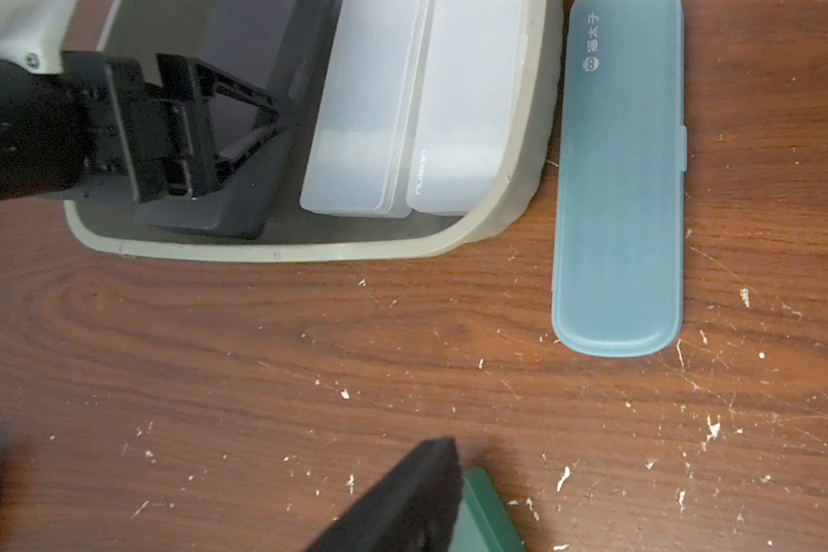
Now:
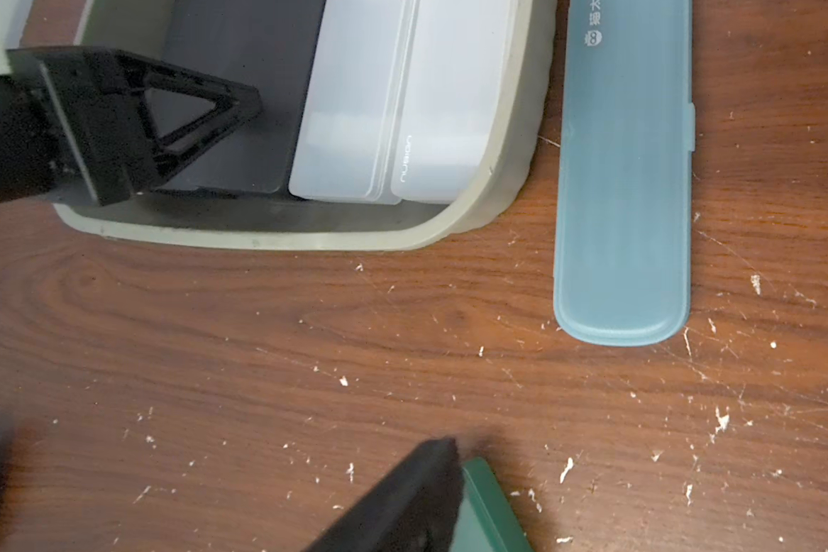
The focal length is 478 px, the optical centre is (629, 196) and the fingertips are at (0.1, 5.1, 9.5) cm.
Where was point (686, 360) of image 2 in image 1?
[679, 370]
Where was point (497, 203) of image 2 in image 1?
[511, 213]
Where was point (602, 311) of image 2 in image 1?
[598, 324]
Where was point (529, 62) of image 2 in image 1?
[542, 79]
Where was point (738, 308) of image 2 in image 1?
[728, 321]
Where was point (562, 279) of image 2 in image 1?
[560, 293]
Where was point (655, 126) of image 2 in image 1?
[650, 147]
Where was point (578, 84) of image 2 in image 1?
[577, 107]
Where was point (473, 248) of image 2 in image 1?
[474, 264]
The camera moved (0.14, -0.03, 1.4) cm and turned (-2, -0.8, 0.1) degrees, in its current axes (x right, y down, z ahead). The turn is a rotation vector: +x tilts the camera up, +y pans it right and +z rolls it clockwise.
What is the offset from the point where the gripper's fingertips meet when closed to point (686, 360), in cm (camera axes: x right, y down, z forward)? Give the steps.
Match in image 1: (679, 370)
Lens distortion: small
Corrected for the turn = (679, 370) rotated by (2, 0.8, -0.1) degrees = (685, 351)
Disparity in y = 351 − 360 = -9 px, too small to triangulate
Depth ≈ 25.5 cm
Right of the camera ≈ 3.0 cm
Down from the camera ≈ 8.2 cm
From the fingertips = (right, down, depth) − fingertips = (3.0, 8.2, 25.5) − (0.1, 5.1, 9.5) = (2.9, 3.1, 16.0) cm
Would the fingertips close on that exact spot? no
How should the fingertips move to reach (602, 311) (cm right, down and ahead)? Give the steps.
Match in image 1: (598, 324)
Lens distortion: small
Corrected for the turn = (598, 324) rotated by (2, 0.8, -0.1) degrees = (605, 306)
Disparity in y = 306 − 311 = -5 px, too small to triangulate
Depth ≈ 24.9 cm
Right of the camera ≈ -1.5 cm
Down from the camera ≈ 5.6 cm
From the fingertips = (right, down, depth) − fingertips = (-1.5, 5.6, 24.9) − (0.1, 5.1, 9.5) = (-1.6, 0.5, 15.4) cm
Would the fingertips close on that exact spot? no
